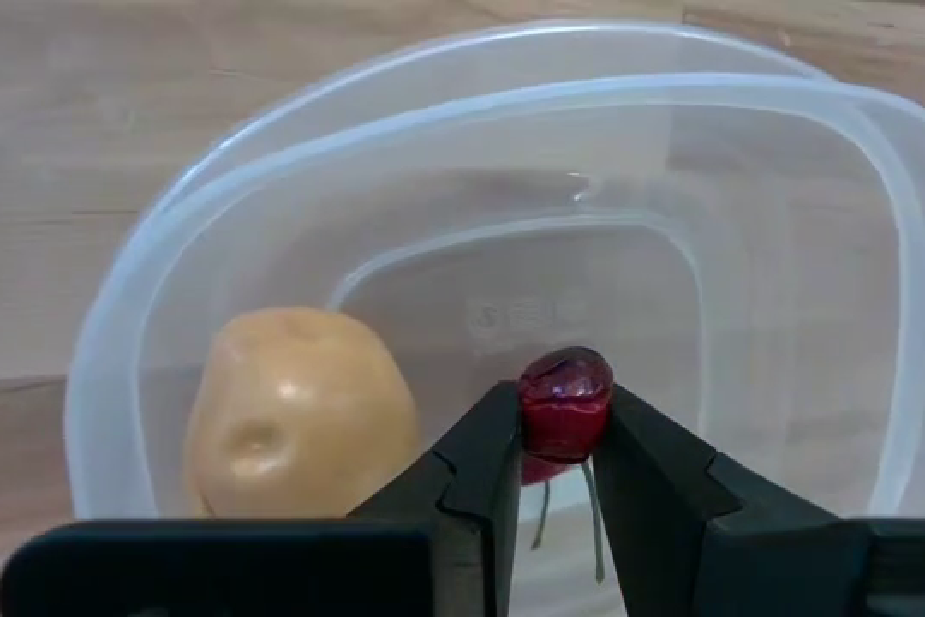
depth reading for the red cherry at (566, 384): 0.097m
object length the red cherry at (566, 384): 0.021m
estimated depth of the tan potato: 0.087m
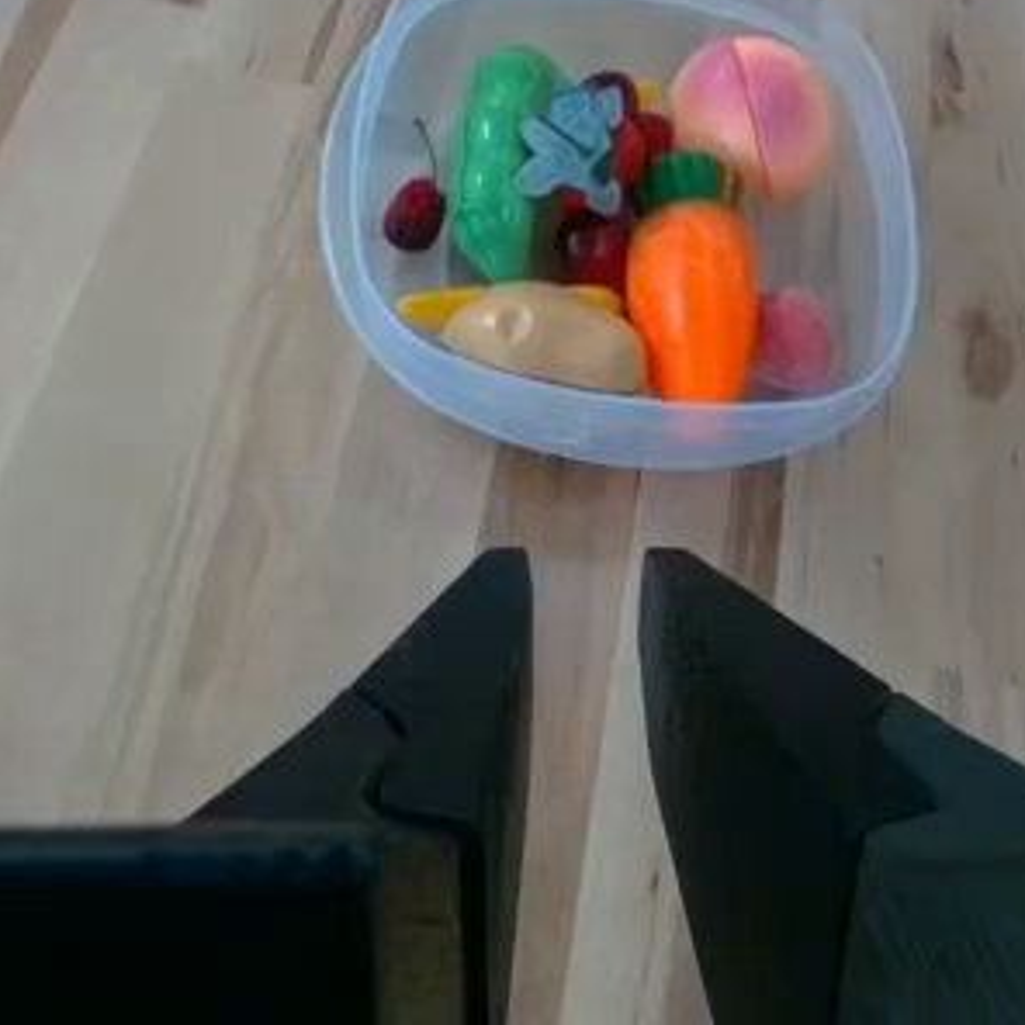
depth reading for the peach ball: 0.339m
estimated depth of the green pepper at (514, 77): 0.348m
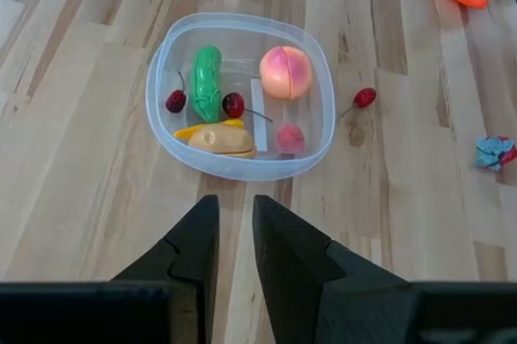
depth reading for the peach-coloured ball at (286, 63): 0.338m
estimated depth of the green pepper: 0.328m
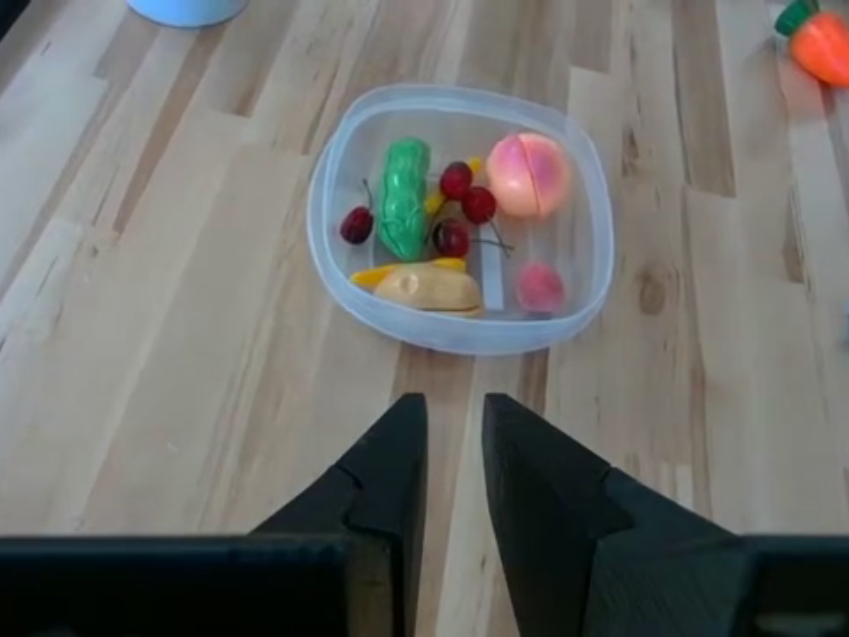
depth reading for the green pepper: 0.330m
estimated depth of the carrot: 0.478m
